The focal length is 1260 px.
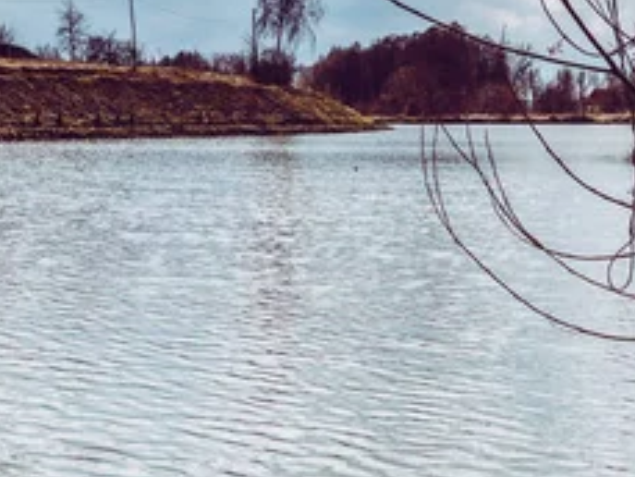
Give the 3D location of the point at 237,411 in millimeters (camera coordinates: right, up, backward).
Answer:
(-656, -1414, -10181)

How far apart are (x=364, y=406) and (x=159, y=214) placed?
1780 cm

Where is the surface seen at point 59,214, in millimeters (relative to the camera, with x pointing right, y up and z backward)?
(-5624, 521, -27164)

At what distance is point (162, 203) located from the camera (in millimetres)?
30856

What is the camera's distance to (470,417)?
33.6ft

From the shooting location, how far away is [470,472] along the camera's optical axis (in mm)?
8692

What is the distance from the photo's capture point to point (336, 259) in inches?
819

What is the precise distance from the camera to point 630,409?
1073 cm

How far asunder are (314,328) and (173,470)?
5.82 m

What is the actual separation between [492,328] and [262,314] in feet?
8.93

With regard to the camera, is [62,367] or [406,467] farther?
[62,367]

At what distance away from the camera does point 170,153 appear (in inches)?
2272

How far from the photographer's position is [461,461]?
8.96 meters

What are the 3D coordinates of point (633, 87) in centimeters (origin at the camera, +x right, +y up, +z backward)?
(65, 31, -269)

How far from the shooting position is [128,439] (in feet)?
30.2

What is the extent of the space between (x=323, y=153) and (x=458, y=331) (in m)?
47.6

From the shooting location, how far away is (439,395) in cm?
1100

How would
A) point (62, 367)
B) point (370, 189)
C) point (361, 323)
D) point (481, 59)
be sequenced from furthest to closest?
1. point (370, 189)
2. point (361, 323)
3. point (62, 367)
4. point (481, 59)

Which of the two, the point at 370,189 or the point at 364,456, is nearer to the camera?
the point at 364,456

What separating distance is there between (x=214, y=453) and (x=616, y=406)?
374 cm

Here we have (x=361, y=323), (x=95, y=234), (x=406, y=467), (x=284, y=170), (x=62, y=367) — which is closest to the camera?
(x=406, y=467)

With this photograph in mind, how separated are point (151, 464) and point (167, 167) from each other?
3863 cm

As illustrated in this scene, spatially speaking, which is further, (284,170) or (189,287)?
(284,170)
